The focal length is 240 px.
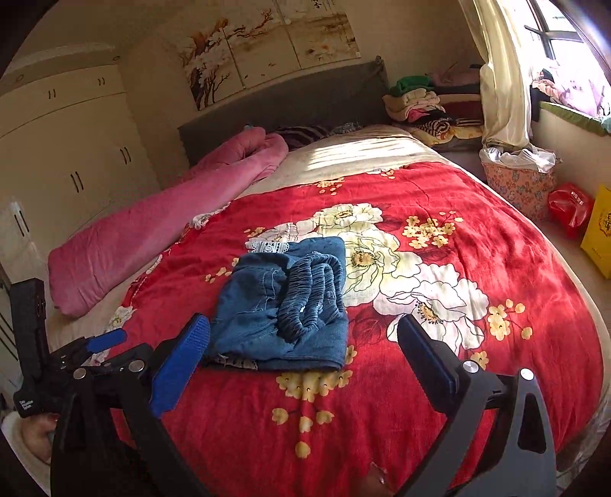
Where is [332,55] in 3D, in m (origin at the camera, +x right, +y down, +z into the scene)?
(0.274, -1.844, 1.625)

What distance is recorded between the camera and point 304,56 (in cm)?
166.7

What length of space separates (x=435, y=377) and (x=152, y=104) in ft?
10.85

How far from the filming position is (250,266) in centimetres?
34.5

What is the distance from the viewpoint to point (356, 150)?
103.2 cm

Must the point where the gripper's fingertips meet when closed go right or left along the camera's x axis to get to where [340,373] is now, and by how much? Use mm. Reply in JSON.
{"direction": "right", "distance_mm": 37}

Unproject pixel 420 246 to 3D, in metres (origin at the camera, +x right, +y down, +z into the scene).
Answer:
(0.184, -0.007, 0.337)

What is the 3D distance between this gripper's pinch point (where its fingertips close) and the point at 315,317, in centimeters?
10.8

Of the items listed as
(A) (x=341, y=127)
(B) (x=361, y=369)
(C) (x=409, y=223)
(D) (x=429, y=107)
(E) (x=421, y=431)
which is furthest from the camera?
(A) (x=341, y=127)

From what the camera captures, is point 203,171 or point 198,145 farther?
point 198,145

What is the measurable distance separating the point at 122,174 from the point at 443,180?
9.952 feet

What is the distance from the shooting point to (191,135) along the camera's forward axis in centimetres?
209.6

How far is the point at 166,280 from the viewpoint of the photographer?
1.578 feet

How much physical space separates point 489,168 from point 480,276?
50.39 inches

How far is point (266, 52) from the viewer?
5.491 ft

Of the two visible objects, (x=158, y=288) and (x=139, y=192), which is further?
(x=139, y=192)

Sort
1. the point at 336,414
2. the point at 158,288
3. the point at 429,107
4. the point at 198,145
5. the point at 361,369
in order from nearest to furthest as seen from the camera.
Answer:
the point at 336,414 → the point at 361,369 → the point at 158,288 → the point at 429,107 → the point at 198,145

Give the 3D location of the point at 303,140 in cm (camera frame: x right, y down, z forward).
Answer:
(0.4, -82.8, 162.1)

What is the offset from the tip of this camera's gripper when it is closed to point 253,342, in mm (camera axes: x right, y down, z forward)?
(-53, 59, 100)

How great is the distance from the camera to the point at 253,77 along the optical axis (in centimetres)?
184.0

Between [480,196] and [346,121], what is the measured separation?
171.3 cm

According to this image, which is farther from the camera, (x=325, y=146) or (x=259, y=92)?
(x=259, y=92)

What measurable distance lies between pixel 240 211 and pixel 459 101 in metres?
1.66

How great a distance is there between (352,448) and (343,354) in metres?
0.10

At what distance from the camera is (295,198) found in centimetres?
66.7

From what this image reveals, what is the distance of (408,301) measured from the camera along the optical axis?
260 millimetres

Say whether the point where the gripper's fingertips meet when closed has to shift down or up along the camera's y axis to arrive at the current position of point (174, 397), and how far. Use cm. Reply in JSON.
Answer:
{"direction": "down", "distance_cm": 2.0}
